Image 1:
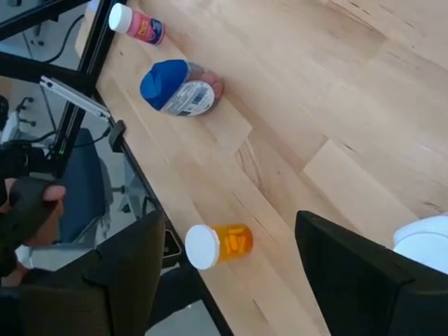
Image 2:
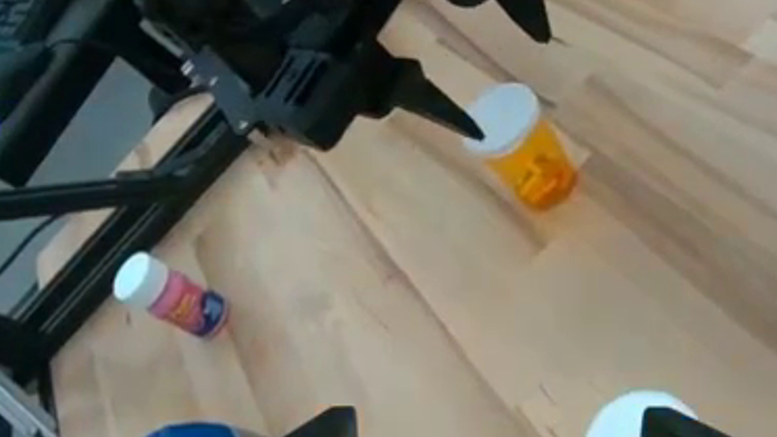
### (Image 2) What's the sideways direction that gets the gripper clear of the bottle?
right

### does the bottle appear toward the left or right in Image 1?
left

